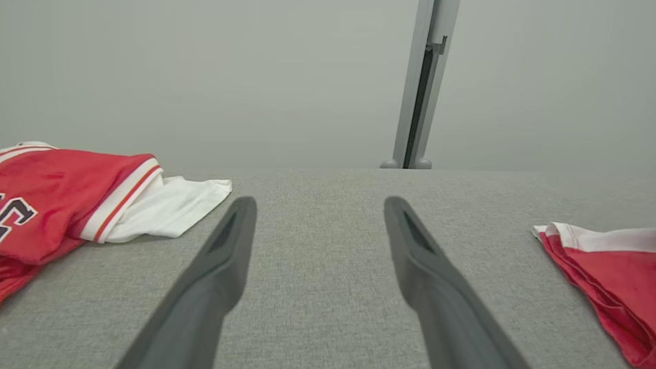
Prompt: please estimate depth for the spot at pixel (105, 309)
(a) 11 cm
(b) 22 cm
Response: (b)

Prompt: what depth is the spot at pixel (207, 304) at
(a) 7 cm
(b) 13 cm
(c) 4 cm
(d) 23 cm
Response: (a)

Prompt: Can you tell how far the spot at pixel (61, 64) is from the camera?
(a) 35 cm
(b) 60 cm
Response: (b)

Prompt: The spot at pixel (385, 32): more than 40 cm from the lens or not?
(a) Yes
(b) No
Response: (a)

Prompt: Can you tell how far the spot at pixel (201, 109) is from the camera?
(a) 36 cm
(b) 67 cm
Response: (b)

Prompt: Please report the distance between the lens and the spot at pixel (569, 20).
(a) 33 cm
(b) 65 cm
(c) 17 cm
Response: (b)

